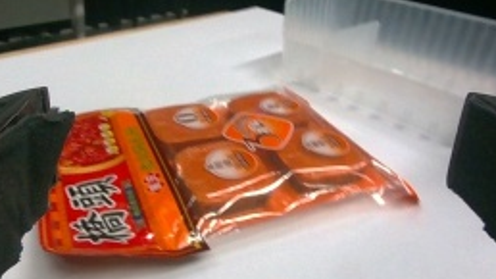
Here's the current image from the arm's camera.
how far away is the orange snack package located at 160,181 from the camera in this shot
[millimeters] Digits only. 280
